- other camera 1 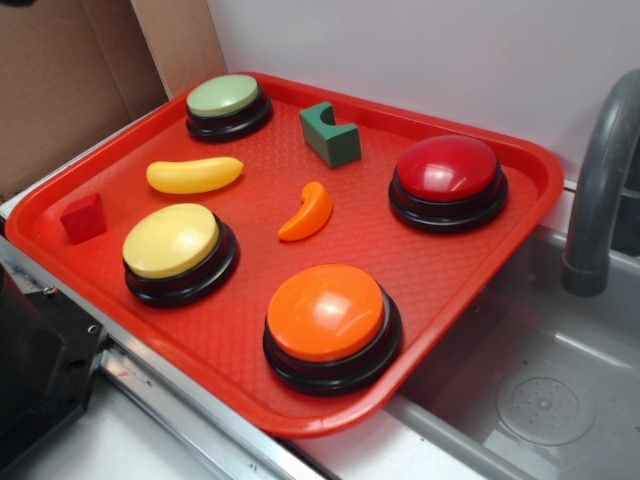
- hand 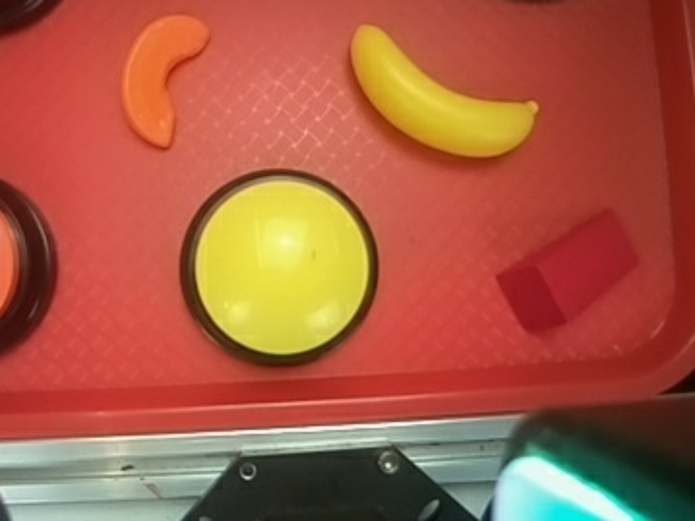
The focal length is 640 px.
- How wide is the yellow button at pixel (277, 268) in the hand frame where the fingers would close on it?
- 8.4cm
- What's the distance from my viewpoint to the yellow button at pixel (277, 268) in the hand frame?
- The yellow button at pixel (277, 268) in the hand frame sits about 27.5cm away.
